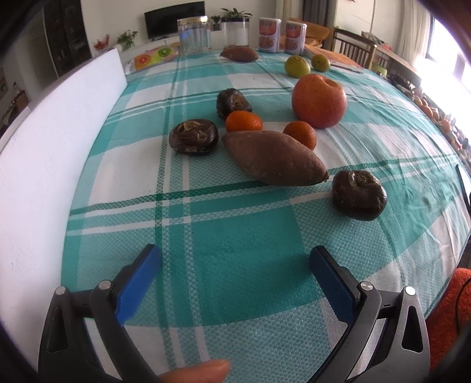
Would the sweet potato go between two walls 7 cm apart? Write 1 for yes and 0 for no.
1
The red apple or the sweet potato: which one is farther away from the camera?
The red apple.
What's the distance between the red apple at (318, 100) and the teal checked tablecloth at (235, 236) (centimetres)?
15.4 cm.
